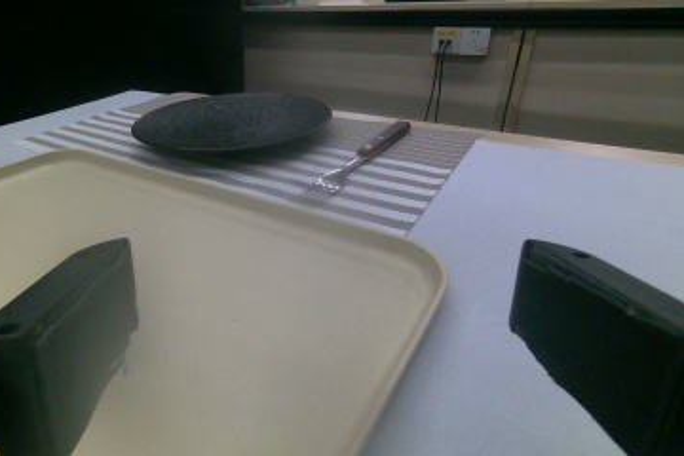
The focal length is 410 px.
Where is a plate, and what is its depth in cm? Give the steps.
Position in the image: (236, 122)
Edges: (135, 123), (327, 123)
Span in pixels = 327 - 135 = 192 px
True span: about 20.2 cm
Distance = focal length * true span / span in pixels = 410 * 20.2 / 192 = 43.1 cm
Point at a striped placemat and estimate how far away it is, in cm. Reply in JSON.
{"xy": [384, 198], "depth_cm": 30.7}
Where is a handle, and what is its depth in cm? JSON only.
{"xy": [396, 132], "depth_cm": 40.7}
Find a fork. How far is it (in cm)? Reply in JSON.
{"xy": [331, 181], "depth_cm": 33.5}
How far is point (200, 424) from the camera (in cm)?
15.2
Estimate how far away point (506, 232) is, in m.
0.258
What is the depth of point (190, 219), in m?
0.286
